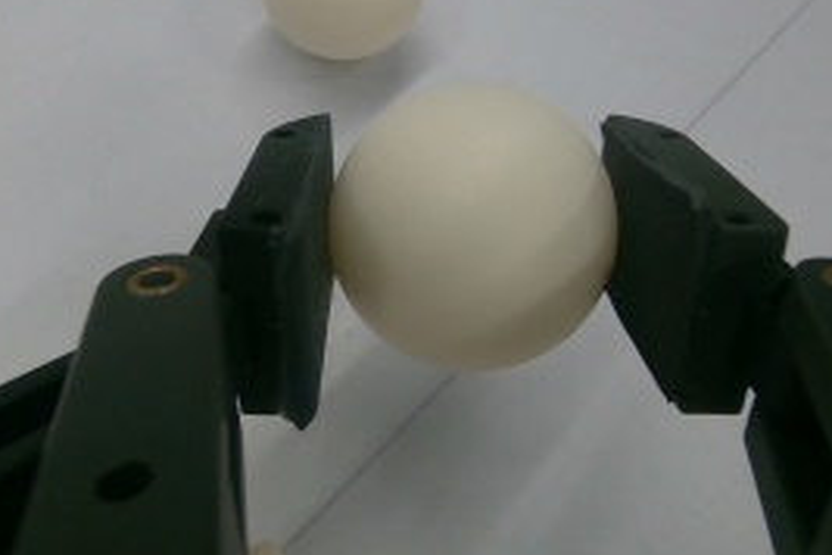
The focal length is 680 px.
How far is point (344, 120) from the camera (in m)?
0.17
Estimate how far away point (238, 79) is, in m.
0.17
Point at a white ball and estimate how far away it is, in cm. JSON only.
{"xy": [472, 222], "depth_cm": 8.7}
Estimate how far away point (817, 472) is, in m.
0.07
